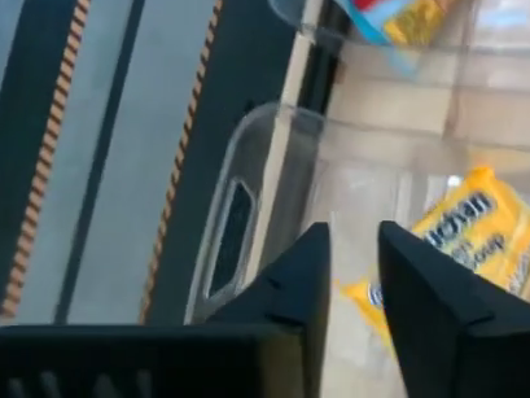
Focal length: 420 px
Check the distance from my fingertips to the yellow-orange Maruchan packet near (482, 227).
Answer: It measures 152 millimeters.
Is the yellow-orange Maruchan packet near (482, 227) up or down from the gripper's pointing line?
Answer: You'd move down.
